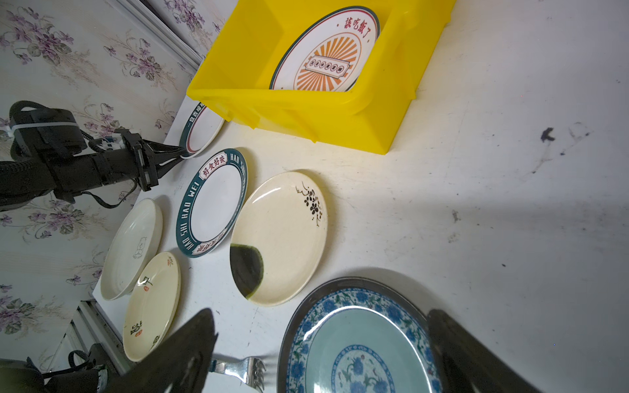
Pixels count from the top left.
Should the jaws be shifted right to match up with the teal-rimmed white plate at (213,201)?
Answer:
Nope
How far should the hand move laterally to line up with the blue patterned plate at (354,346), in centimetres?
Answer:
Right by 3.3 centimetres
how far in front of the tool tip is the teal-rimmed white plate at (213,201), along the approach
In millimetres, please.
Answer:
282 millimetres
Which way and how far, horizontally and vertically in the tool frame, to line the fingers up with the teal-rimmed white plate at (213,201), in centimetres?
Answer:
Left by 18.2 centimetres and down by 9.7 centimetres
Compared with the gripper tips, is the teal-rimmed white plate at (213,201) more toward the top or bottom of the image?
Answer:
Top
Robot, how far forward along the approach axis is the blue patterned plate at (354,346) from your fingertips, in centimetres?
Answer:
5.3 centimetres
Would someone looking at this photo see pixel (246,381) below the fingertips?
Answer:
Yep
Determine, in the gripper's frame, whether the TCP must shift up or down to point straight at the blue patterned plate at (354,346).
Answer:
Down
